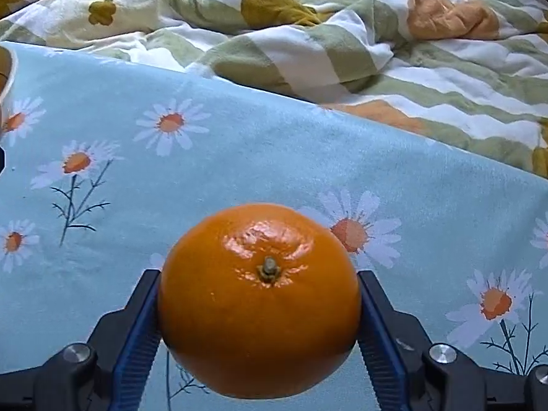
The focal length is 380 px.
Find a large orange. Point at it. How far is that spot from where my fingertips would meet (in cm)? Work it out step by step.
Where the fingertips would meet: at (259, 288), depth ~ 12.9 cm
Large orange: at (260, 303), depth ~ 8.5 cm
Ahead = object depth - fingertip depth = 8.5 - 12.9 = -4.4 cm
Right of the fingertips ~ 0.0 cm
Down from the fingertips ~ -0.9 cm
Distance = sqrt(ahead**2 + right**2 + down**2) = sqrt((-4.4)**2 + 0.0**2 + (-0.9)**2) = 4.5 cm
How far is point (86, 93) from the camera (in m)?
0.299
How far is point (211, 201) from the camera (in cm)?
23.0
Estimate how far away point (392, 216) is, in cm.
21.7
